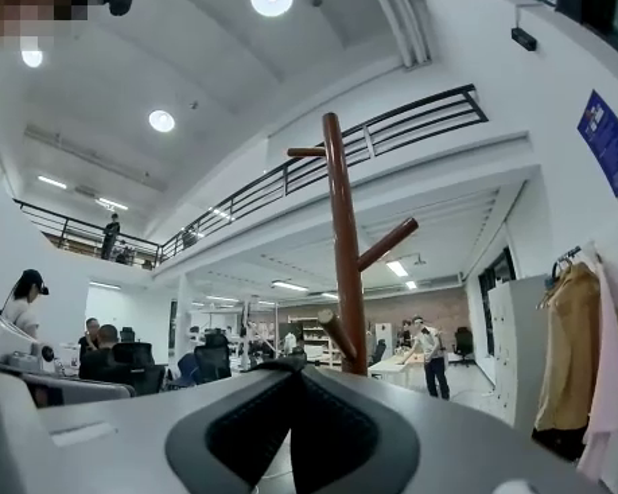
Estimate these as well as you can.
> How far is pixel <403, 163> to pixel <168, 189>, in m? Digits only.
6.99
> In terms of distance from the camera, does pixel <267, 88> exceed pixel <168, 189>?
No.
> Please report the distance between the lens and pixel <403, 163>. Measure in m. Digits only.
1.73
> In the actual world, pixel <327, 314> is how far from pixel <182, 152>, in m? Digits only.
6.28
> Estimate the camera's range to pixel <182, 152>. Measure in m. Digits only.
4.75
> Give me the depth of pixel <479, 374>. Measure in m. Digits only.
3.50
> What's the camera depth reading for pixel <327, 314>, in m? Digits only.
0.17
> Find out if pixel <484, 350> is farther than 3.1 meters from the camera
Yes.
